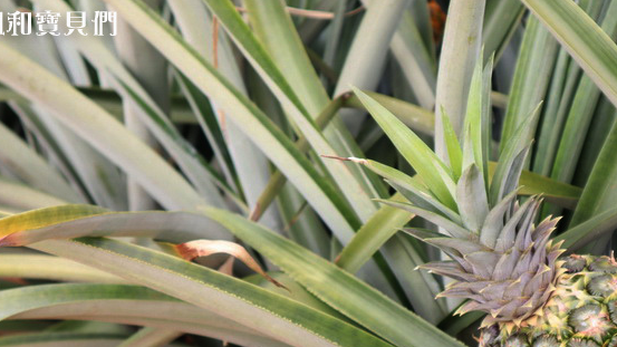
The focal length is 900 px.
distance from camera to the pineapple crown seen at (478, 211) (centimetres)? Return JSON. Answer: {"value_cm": 53.2}
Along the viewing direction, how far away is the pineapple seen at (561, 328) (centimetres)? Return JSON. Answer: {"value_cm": 55.2}
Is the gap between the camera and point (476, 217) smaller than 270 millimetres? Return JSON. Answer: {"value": false}
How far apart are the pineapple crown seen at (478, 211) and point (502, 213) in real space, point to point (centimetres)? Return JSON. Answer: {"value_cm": 1.5}
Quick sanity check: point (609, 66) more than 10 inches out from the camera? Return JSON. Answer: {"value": true}
